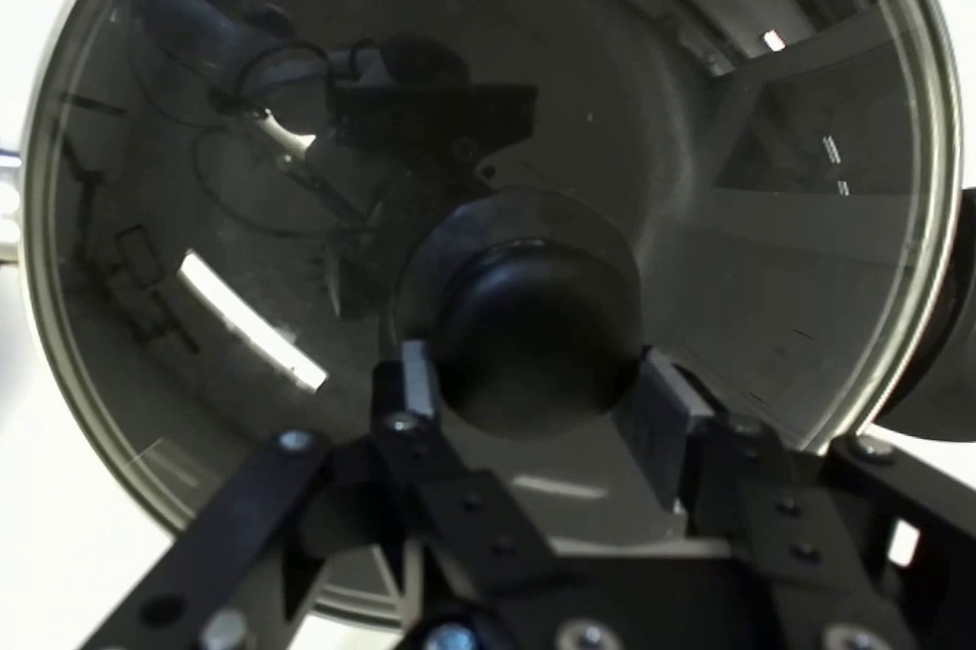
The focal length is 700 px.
Query: I'm about to grab the dark round knob @ 534,326. How wide is it, in centimeters? Round it.
Result: 5 cm.
Query: Tell me how far into the scene the dark round knob @ 534,326 sits, measured from the camera.
(a) 8 cm
(b) 15 cm
(c) 4 cm
Result: (b)
